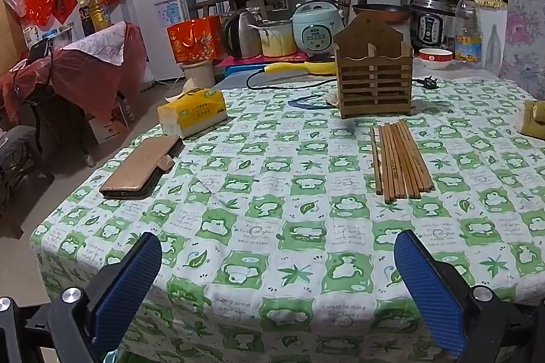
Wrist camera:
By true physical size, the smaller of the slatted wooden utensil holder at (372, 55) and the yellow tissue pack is the yellow tissue pack.
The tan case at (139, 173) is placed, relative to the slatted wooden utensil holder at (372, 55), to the left in this shot.
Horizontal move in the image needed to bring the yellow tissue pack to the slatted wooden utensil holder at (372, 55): right.
